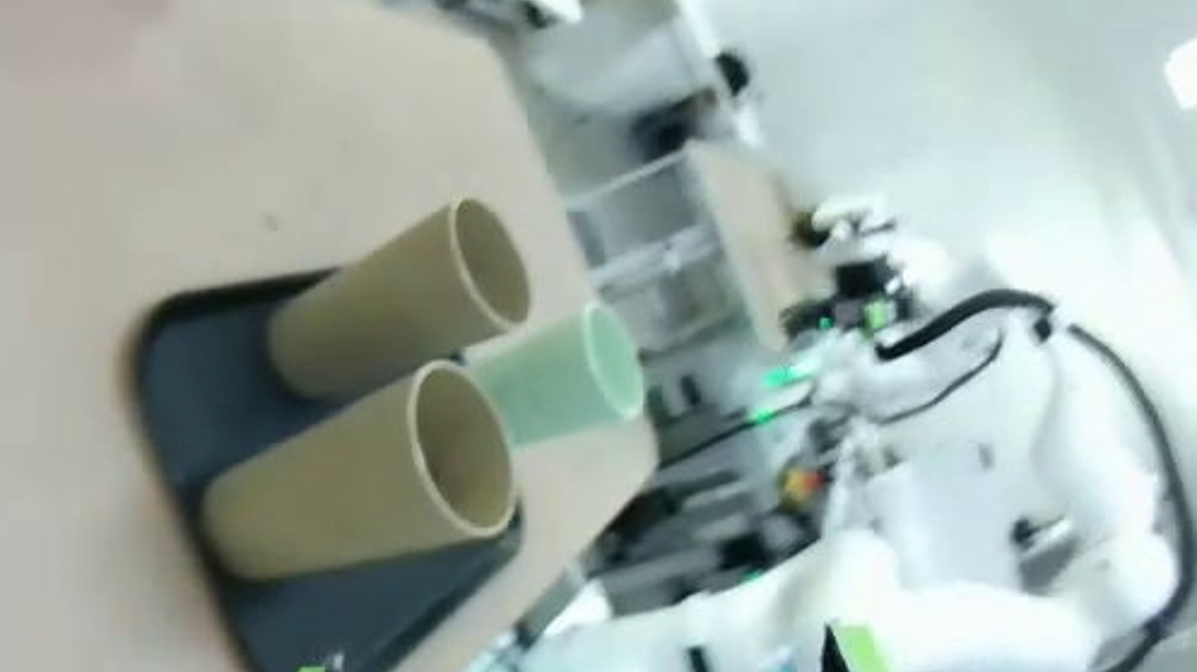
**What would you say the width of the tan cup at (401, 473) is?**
2.9in

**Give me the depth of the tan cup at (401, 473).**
15.3in

